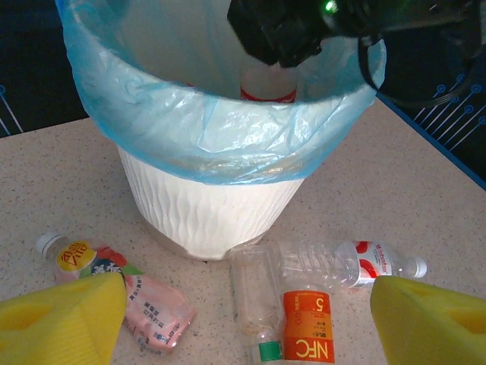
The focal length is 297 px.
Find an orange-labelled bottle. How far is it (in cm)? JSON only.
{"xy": [307, 335], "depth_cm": 33.4}
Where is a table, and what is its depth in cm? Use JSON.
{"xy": [68, 175], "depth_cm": 46.4}
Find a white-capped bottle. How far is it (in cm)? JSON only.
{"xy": [364, 263], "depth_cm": 39.6}
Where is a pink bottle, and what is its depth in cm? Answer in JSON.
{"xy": [155, 308], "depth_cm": 32.0}
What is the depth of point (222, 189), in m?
0.251
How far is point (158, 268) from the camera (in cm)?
40.5
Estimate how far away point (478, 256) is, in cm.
51.4
